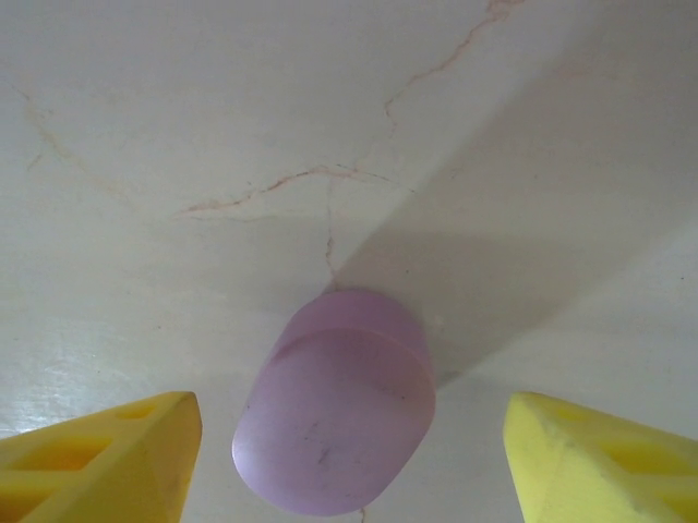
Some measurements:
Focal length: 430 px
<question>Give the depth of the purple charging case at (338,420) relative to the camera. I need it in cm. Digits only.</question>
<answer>7</answer>
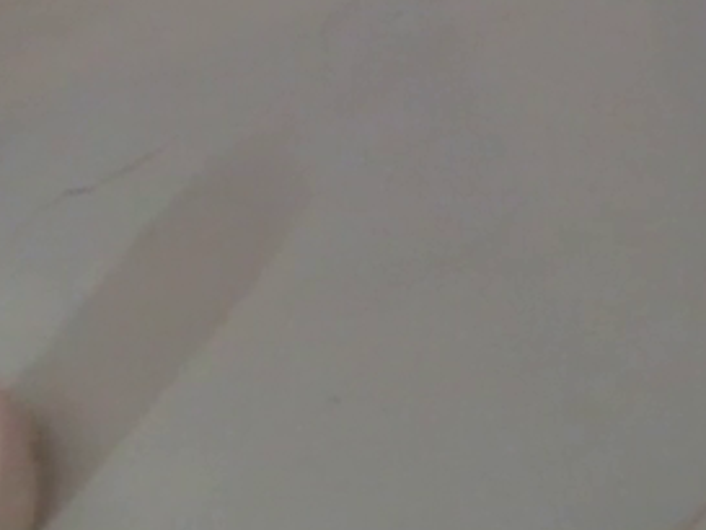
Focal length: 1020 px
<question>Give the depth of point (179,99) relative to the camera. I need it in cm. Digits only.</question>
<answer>41</answer>
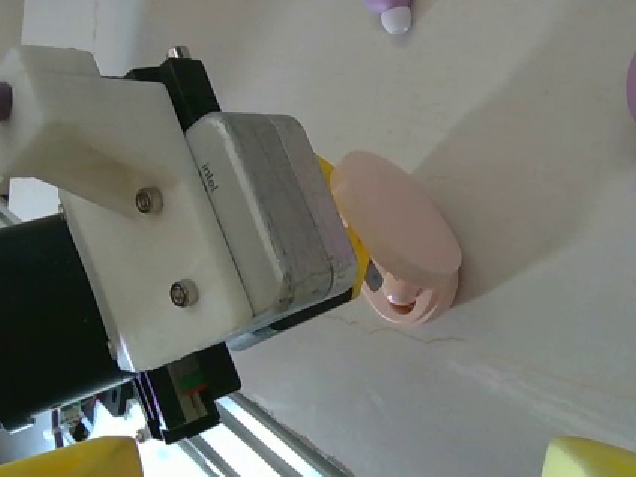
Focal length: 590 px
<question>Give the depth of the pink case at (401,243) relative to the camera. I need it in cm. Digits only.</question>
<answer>19</answer>
